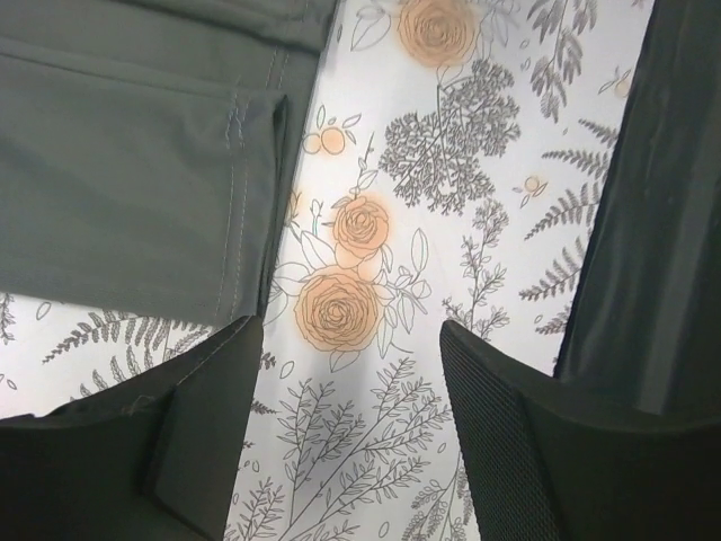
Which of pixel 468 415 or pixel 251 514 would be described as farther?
pixel 251 514

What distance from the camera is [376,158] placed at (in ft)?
0.693

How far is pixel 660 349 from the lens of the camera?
0.230m

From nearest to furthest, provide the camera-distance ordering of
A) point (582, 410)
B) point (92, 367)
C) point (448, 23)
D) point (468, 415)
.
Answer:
point (582, 410) < point (468, 415) < point (92, 367) < point (448, 23)

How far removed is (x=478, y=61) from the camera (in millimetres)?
219

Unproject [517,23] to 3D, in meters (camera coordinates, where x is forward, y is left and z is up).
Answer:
(0.222, -0.084, 0.128)

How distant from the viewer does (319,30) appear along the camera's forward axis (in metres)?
0.206

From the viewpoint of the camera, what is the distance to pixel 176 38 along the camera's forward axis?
199mm

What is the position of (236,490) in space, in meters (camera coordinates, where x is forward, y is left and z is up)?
(0.199, 0.053, -0.098)

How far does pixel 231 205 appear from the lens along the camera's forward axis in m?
0.201

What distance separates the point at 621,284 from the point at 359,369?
0.469 ft

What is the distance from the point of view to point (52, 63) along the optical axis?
192mm

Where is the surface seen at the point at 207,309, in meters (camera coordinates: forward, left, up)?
(0.199, 0.065, -0.016)

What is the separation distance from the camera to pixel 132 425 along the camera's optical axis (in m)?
0.065

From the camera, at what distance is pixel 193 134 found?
19.9cm

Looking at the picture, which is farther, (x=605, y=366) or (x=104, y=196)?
(x=605, y=366)

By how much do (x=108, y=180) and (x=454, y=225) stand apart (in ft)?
0.526

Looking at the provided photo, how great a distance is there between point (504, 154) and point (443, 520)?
7.15 inches

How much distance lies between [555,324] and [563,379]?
0.028 metres

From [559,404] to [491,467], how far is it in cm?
2.6

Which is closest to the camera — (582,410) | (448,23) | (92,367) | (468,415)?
(582,410)

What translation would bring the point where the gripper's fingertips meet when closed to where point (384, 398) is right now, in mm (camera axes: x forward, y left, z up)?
(60, -17, -41)

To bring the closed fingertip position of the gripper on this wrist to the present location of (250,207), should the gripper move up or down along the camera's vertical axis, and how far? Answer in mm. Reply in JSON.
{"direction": "up", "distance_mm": 48}

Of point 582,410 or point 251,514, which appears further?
point 251,514

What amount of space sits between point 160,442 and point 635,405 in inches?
9.45

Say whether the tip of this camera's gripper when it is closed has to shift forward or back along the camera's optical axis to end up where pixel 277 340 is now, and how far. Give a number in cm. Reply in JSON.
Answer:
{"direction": "forward", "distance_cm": 5.4}

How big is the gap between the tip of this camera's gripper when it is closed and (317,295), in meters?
0.059
